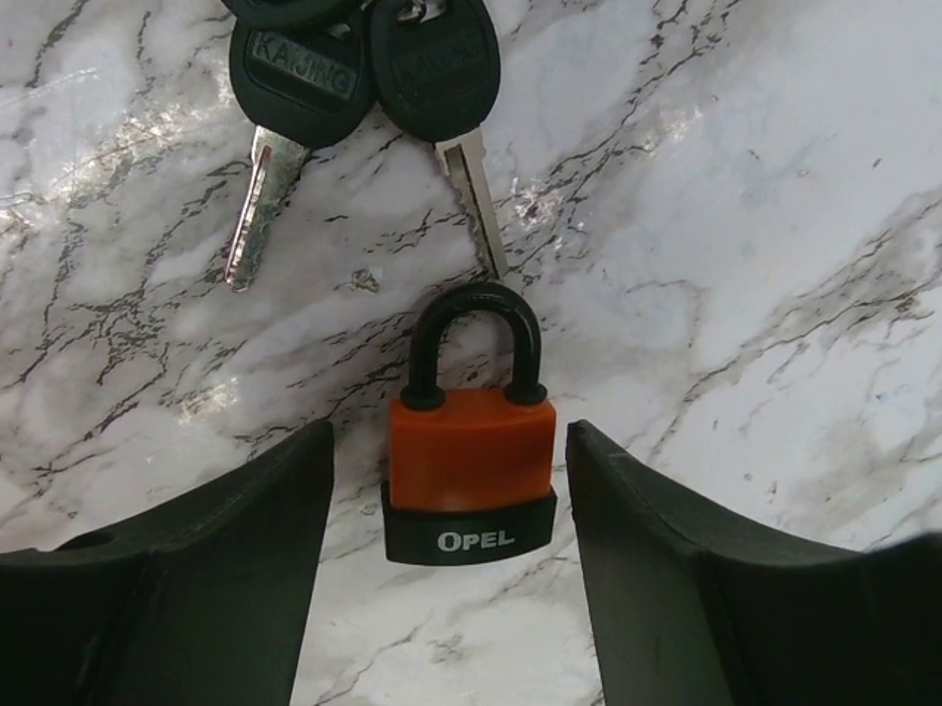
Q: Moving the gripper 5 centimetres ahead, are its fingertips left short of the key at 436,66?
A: No.
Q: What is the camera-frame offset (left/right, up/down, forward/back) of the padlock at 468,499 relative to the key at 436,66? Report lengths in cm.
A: Right 0.6 centimetres, down 9.1 centimetres, forward 3.5 centimetres.
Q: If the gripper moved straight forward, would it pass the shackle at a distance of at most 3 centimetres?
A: Yes.
